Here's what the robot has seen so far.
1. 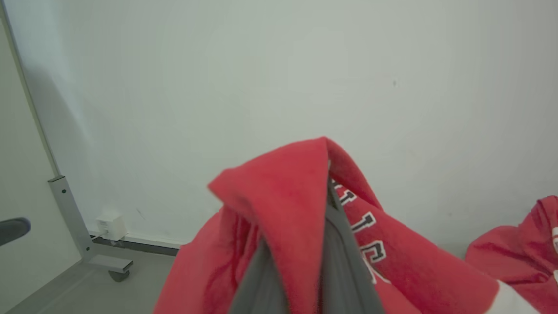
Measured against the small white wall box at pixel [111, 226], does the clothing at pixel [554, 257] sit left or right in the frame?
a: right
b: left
a: right
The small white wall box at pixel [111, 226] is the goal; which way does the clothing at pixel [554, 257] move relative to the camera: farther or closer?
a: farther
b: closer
a: farther
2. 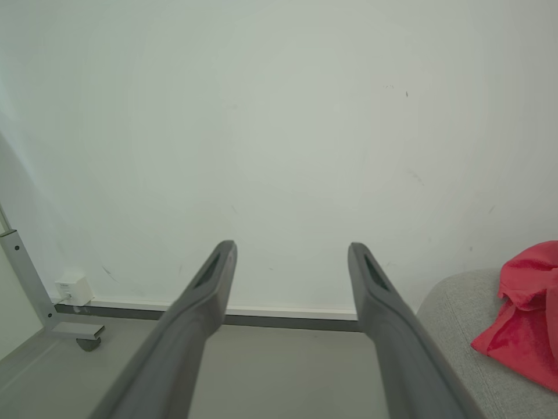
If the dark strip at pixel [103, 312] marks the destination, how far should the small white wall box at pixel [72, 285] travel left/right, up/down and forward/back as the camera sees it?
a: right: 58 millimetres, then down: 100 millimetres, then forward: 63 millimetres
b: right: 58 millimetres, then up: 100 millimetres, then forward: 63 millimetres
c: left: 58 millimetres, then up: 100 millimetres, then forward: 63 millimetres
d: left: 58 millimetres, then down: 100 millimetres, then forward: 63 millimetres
a: right: 58 millimetres, then down: 100 millimetres, then forward: 63 millimetres
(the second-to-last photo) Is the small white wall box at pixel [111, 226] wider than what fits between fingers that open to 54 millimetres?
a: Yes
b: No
a: Yes
